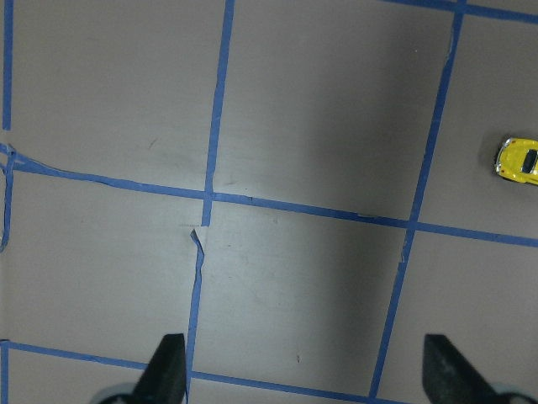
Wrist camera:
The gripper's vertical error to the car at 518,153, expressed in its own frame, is 8cm up.
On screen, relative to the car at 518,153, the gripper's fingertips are lower.
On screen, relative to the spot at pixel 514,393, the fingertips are higher.
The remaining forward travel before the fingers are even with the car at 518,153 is 26cm.
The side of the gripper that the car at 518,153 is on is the right.
